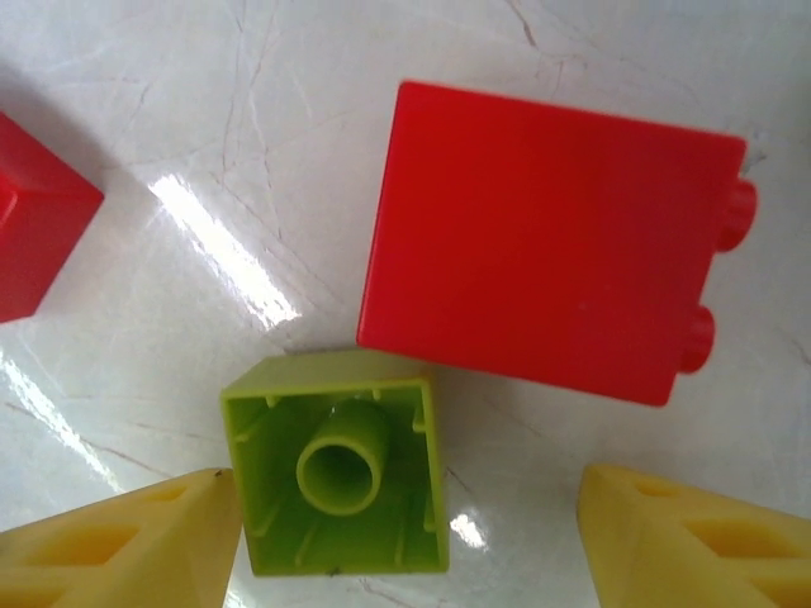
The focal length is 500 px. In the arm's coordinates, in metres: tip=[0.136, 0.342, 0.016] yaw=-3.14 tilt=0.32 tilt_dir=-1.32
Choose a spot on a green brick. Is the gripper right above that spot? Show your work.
Green brick: pixel (331, 431)
Spot straight below the gripper: (407, 493)
Error right in the picture ≈ -0.011 m
Error up in the picture ≈ 0.017 m
Picture right, in the arm's axes = (cos(yaw), sin(yaw)) = (cos(-3.14), sin(-3.14)) = (-1.000, -0.002)
Picture up, in the arm's axes = (-sin(yaw), cos(yaw)) = (0.002, -1.000)
Move = error right × picture right + error up × picture up = -0.011 × (-1.000, -0.002) + 0.017 × (0.002, -1.000) = (0.011, -0.017) m
Goal = tip + move = (0.136, 0.342) + (0.011, -0.017) = (0.147, 0.325) m
Length of the move = √(0.011² + (-0.017)²) = 0.02025 m
Lined up (within 0.02 m)? 0.02025 ≥ 0.02, so no
